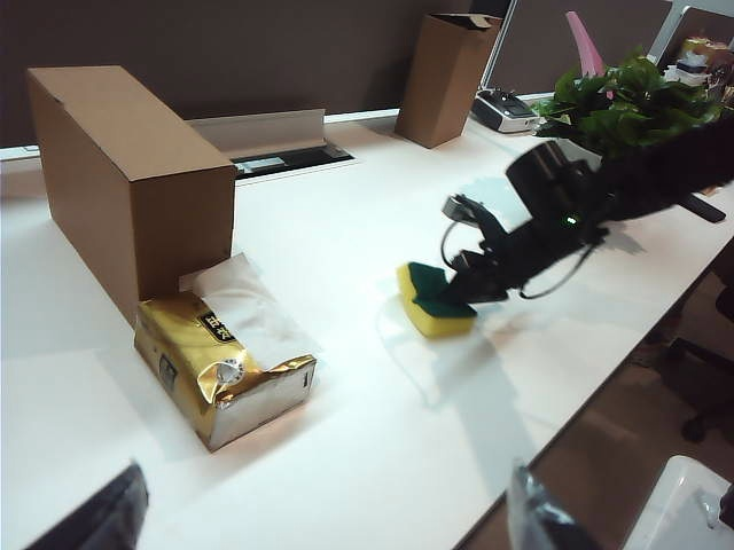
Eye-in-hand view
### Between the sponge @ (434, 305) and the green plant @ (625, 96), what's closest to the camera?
The sponge.

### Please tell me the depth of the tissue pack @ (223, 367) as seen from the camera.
417 millimeters.

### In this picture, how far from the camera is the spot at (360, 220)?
782 millimeters.

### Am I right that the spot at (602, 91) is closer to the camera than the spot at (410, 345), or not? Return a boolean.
False

